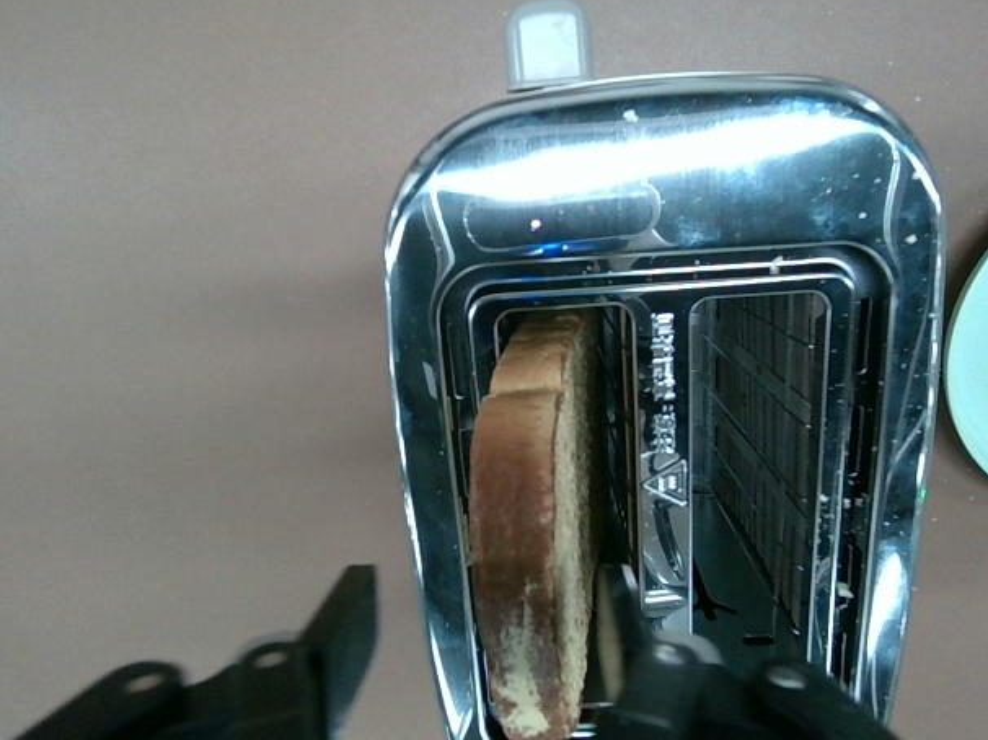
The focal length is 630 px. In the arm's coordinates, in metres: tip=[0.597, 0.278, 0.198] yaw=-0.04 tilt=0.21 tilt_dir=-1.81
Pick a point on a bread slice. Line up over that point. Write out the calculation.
Bread slice: pixel (533, 445)
Going straight down, the gripper lands at: (487, 594)
Offset right in the image: about 0.013 m
Offset up in the image: about 0.048 m
Image right, in the arm's axes = (cos(yaw), sin(yaw)) = (cos(-0.04), sin(-0.04)) = (0.999, -0.040)
Image up, in the arm's axes = (-sin(yaw), cos(yaw)) = (0.040, 0.999)
Move = offset right * image right + offset up * image up = 0.013 * (0.999, -0.040) + 0.048 * (0.040, 0.999) = (0.015, 0.047) m
New position = tip + move = (0.597, 0.278) + (0.015, 0.047) = (0.612, 0.325) m
Length of the move = sqrt(0.015^2 + 0.047^2) = 0.049 m
Lined up before moving (within 0.02 m)? 0.049 >= 0.02, so no
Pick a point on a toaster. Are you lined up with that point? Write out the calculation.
Toaster: pixel (744, 222)
Going straight down, the gripper lands at: (487, 594)
Offset right in the image: about 0.065 m
Offset up in the image: about 0.092 m
Image right, in the arm's axes = (cos(yaw), sin(yaw)) = (cos(-0.04), sin(-0.04)) = (0.999, -0.040)
Image up, in the arm's axes = (-sin(yaw), cos(yaw)) = (0.040, 0.999)
Move = offset right * image right + offset up * image up = 0.065 * (0.999, -0.040) + 0.092 * (0.040, 0.999) = (0.069, 0.089) m
New position = tip + move = (0.597, 0.278) + (0.069, 0.089) = (0.666, 0.367) m
Length of the move = sqrt(0.069^2 + 0.089^2) = 0.113 m
Lined up (within 0.02 m)? 0.113 >= 0.02, so no
